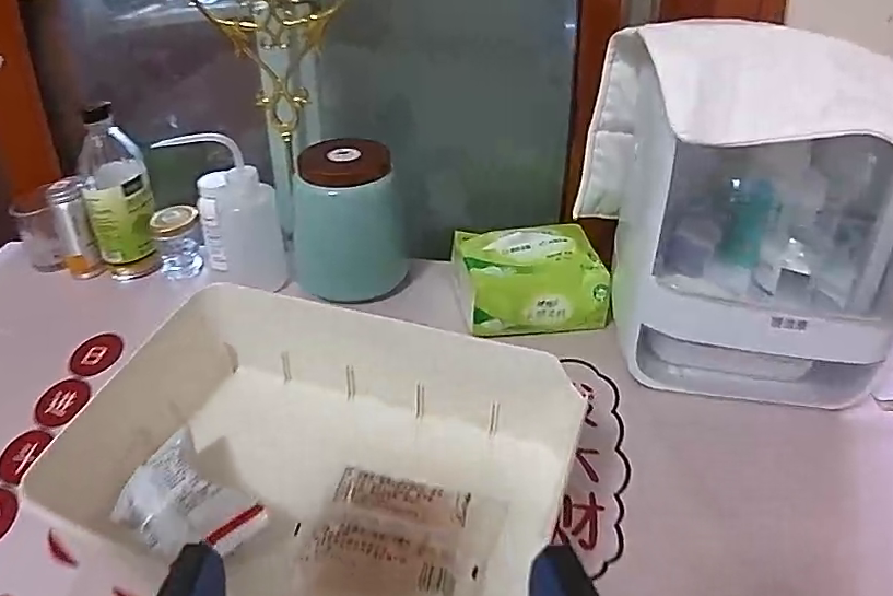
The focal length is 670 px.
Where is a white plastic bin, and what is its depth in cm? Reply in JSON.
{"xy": [483, 384], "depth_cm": 48.1}
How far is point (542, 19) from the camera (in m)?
0.540
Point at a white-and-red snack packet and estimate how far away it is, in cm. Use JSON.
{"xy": [184, 493], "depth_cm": 42.1}
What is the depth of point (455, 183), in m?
0.680
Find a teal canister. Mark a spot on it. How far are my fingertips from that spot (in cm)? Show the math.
Where the fingertips would meet: at (381, 566), depth ≈ 12.9 cm
Teal canister: at (347, 221), depth ≈ 58.8 cm
Forward = object depth − fingertip depth = 58.8 − 12.9 = 45.9 cm
Right of the fingertips ≈ -2.7 cm
Down from the fingertips ≈ -18.1 cm
Distance = √(forward² + right² + down²) = √(45.9² + (-2.7)² + (-18.1)²) = 49.4 cm
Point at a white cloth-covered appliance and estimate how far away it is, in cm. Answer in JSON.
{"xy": [778, 221], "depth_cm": 42.2}
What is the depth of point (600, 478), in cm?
47.4
